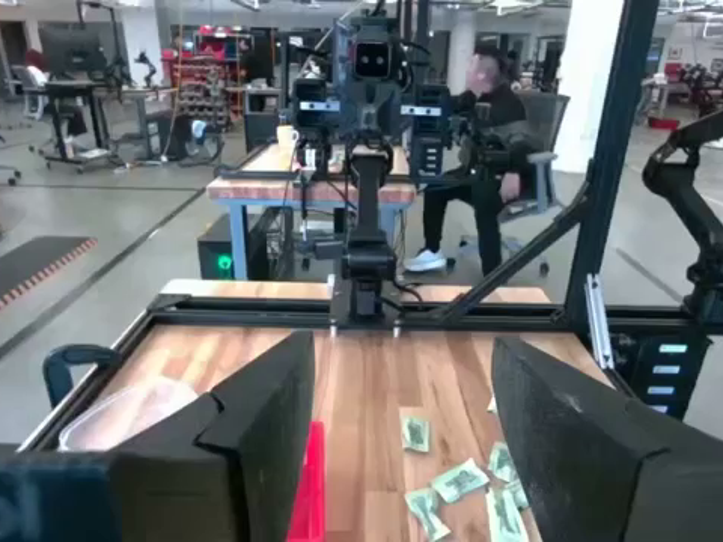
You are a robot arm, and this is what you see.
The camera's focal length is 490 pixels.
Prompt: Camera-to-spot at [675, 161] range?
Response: ~2.7 ft

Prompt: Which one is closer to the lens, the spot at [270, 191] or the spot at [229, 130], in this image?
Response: the spot at [270, 191]

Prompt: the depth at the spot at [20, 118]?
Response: ~16.3 ft

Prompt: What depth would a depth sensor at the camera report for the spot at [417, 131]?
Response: ~2.0 ft

